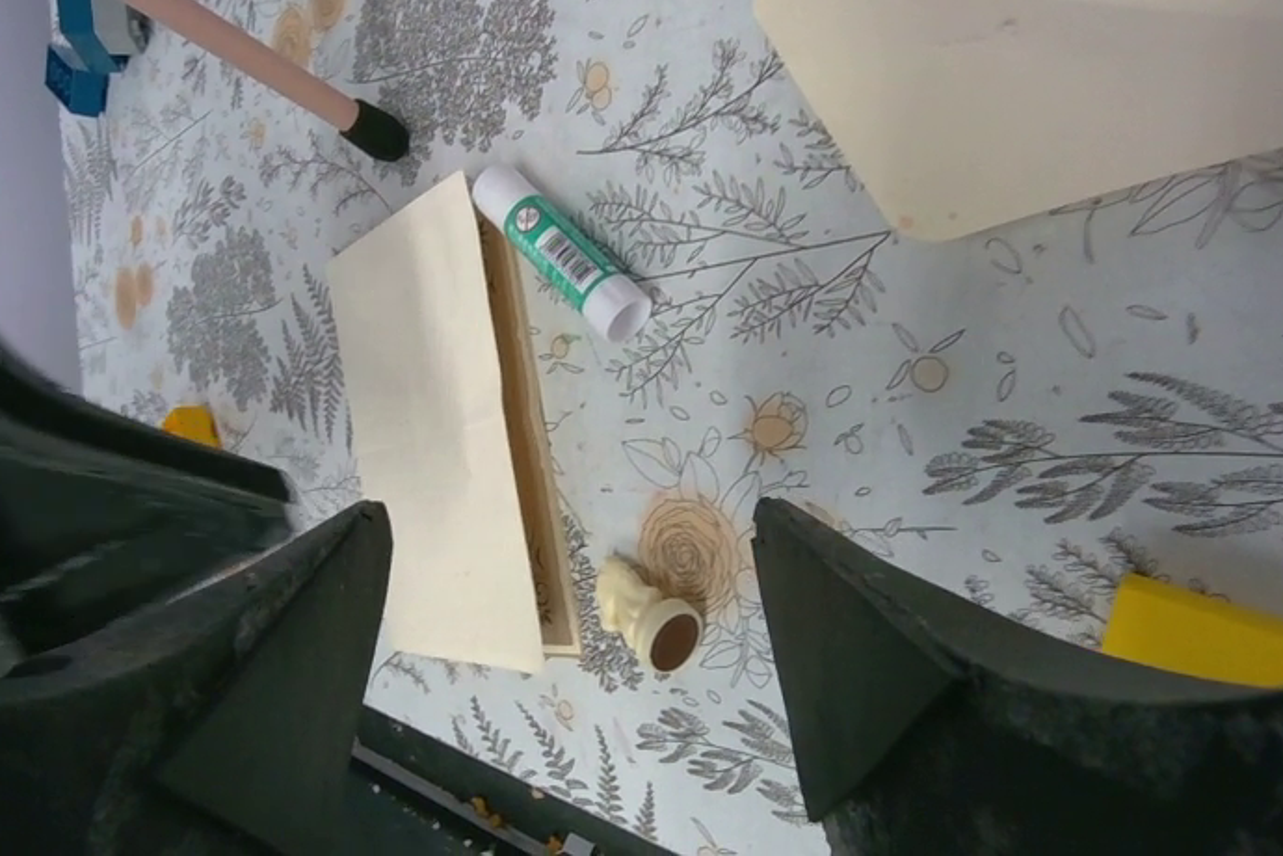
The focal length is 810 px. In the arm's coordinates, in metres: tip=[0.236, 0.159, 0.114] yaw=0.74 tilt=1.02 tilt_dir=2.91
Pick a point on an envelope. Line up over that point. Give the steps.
Envelope: pixel (1018, 84)
Going straight down, the gripper lands at: (833, 456)
Gap right in the picture ≈ 0.046 m
Gap up in the picture ≈ 0.092 m
Picture right, in the arm's axes = (cos(yaw), sin(yaw)) = (cos(0.74), sin(0.74)) = (0.738, 0.674)
Picture up, in the arm's axes = (-sin(yaw), cos(yaw)) = (-0.674, 0.738)
Move = gap right · picture right + gap up · picture up = 0.046 · (0.738, 0.674) + 0.092 · (-0.674, 0.738) = (-0.028, 0.099) m
Target = tip + move = (0.236, 0.159) + (-0.028, 0.099) = (0.208, 0.258) m
Distance to move = √((-0.028)² + 0.099²) = 0.103 m
Lined up already (within 0.02 m)? 0.103 ≥ 0.02, so no
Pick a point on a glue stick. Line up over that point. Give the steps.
Glue stick: pixel (553, 242)
Going straight down, the gripper lands at: (833, 456)
Gap right in the picture ≈ -0.091 m
Gap up in the picture ≈ 0.066 m
Picture right, in the arm's axes = (cos(yaw), sin(yaw)) = (cos(0.74), sin(0.74)) = (0.738, 0.674)
Picture up, in the arm's axes = (-sin(yaw), cos(yaw)) = (-0.674, 0.738)
Move = gap right · picture right + gap up · picture up = -0.091 · (0.738, 0.674) + 0.066 · (-0.674, 0.738) = (-0.112, -0.013) m
Target = tip + move = (0.236, 0.159) + (-0.112, -0.013) = (0.124, 0.146) m
Distance to move = √((-0.112)² + (-0.013)²) = 0.113 m
Lined up already (within 0.02 m)? 0.113 ≥ 0.02, so no
